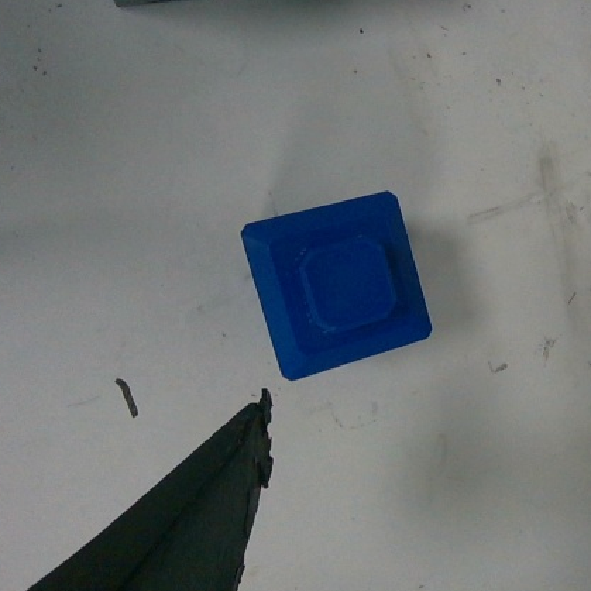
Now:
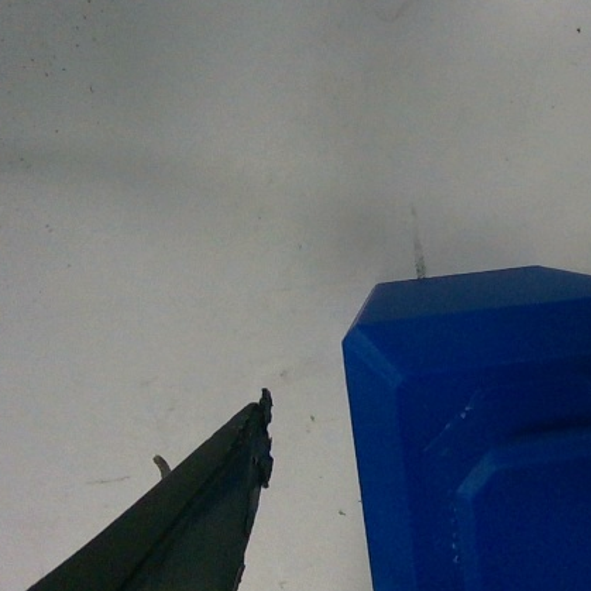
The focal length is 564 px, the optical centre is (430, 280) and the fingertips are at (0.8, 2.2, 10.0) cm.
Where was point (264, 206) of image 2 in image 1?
[171, 202]
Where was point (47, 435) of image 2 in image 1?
[31, 378]
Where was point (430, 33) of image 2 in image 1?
[263, 82]
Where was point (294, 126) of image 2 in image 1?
[183, 150]
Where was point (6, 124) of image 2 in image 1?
out of view
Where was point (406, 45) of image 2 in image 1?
[249, 91]
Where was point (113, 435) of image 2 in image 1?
[82, 369]
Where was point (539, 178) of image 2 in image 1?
[346, 163]
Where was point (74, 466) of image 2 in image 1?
[54, 396]
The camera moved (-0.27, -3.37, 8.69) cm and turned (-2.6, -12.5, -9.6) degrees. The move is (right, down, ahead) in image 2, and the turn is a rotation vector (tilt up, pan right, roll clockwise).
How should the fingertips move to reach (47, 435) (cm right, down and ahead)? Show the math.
In image 1: (31, 378)
Lens distortion: small
Without the rotation = (31, 378) rotated by (2.6, 12.5, 9.6) degrees = (187, 292)
Disparity in y = 292 - 435 = -143 px
Pixels from centre = 292 - 280 = 12 px
Depth = (focal length × move down - pixels from centre × move ahead) / disparity = (564 × (-3.37) - 12 × 8.69) / (-143) = (-1900.68 - 104.28) / (-143) = -2004.96 / (-143) = 14.0 cm
Right of the camera ≈ -9.7 cm
Down from the camera ≈ 3.9 cm
Offset = (right, down, depth) - fingertips = (-9.7, 3.9, 14.0) - (0.8, 2.2, 10.0) = (-10.5, 1.7, 4.0) cm
Between the fingers? no
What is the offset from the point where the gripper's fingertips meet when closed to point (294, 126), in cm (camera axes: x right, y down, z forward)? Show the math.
In image 1: (183, 150)
Lens distortion: small
Without the rotation = (183, 150) rotated by (2.6, 12.5, 9.6) degrees = (341, 104)
Disparity in x = 341 - 294 = 47 px
Pixels from centre = 341 - 430 = -89 px
Depth = (focal length × move right - pixels from centre × move ahead) / disparity = (564 × (-0.27) - (-89) × 8.69) / 47 = (-152.28 - (-773.41)) / 47 = 621.13 / 47 = 13.2 cm
Right of the camera = (x - centre x) × depth / focal length = (294 - 430) × 13.2 / 564 = -3.2 cm
Down from the camera = (y - centre y) × depth / focal length = (126 - 280) × 13.2 / 564 = -3.6 cm
Offset = (right, down, depth) - fingertips = (-3.2, -3.6, 13.2) - (0.8, 2.2, 10.0) = (-4.0, -5.8, 3.2) cm
Between the fingers? no
